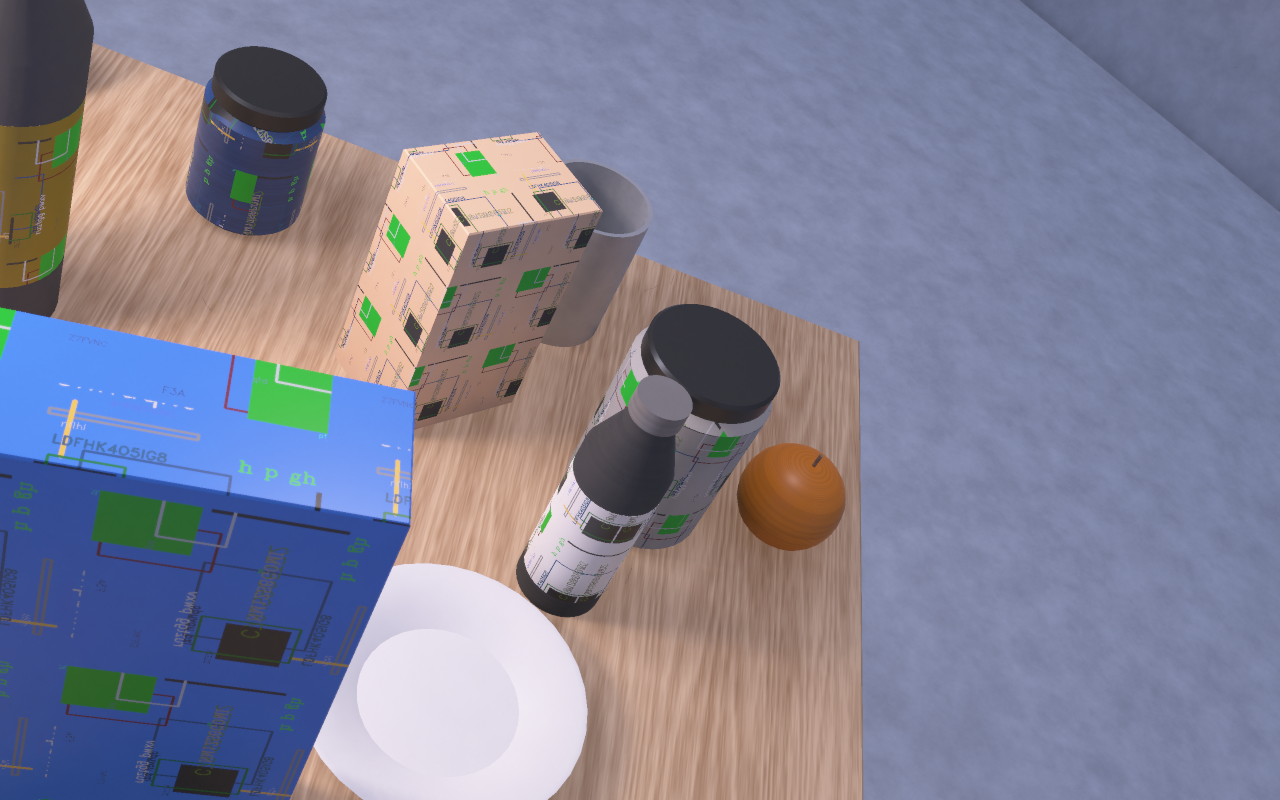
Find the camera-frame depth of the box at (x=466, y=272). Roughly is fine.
Maybe 746 mm.
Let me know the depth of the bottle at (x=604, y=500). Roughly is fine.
Looks like 721 mm.
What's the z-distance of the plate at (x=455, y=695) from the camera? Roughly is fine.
About 726 mm from the camera.
